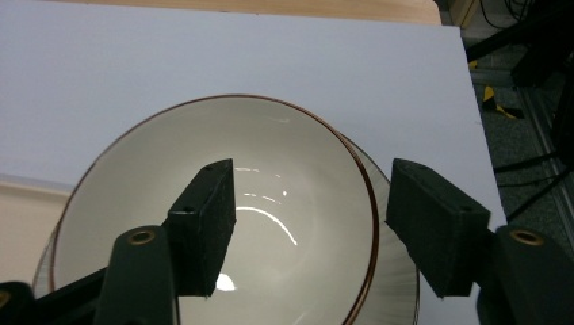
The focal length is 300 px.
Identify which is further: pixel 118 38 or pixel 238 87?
pixel 118 38

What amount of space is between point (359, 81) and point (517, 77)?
3.490ft

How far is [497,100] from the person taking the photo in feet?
3.24

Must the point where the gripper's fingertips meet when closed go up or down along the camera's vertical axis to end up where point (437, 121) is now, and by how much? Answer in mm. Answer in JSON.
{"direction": "up", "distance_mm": 37}

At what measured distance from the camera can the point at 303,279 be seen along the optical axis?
15.2 centimetres

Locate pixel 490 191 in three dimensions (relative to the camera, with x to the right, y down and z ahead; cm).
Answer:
(12.9, 1.9, 18.5)

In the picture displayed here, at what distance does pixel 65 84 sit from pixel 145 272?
0.910 ft

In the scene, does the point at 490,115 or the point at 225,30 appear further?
the point at 490,115

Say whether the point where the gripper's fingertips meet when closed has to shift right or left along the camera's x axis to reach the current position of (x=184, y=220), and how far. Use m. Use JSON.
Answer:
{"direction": "left", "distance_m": 0.033}

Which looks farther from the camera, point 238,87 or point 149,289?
point 238,87

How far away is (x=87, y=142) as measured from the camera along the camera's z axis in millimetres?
219

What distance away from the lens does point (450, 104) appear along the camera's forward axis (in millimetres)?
225

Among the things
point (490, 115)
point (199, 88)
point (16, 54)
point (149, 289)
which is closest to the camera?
point (149, 289)

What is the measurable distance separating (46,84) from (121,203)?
179 mm

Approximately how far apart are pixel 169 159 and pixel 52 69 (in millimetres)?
198

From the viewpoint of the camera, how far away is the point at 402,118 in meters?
0.22

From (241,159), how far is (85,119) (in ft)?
0.48

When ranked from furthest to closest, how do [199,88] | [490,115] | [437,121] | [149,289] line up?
1. [490,115]
2. [199,88]
3. [437,121]
4. [149,289]

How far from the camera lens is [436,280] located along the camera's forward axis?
0.256 ft

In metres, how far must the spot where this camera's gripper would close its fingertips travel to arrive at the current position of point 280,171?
0.07

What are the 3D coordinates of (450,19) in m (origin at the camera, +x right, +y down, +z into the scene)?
(0.705, -0.614, 1.258)

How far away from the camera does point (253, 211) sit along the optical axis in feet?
0.58

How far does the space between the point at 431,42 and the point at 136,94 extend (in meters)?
0.27

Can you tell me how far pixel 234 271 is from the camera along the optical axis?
0.16 m

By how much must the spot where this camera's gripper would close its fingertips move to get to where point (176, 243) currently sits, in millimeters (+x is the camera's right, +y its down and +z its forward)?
(-35, 13, -43)

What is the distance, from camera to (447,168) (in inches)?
7.68

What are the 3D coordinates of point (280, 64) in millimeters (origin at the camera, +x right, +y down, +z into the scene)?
(-5, -87, 260)
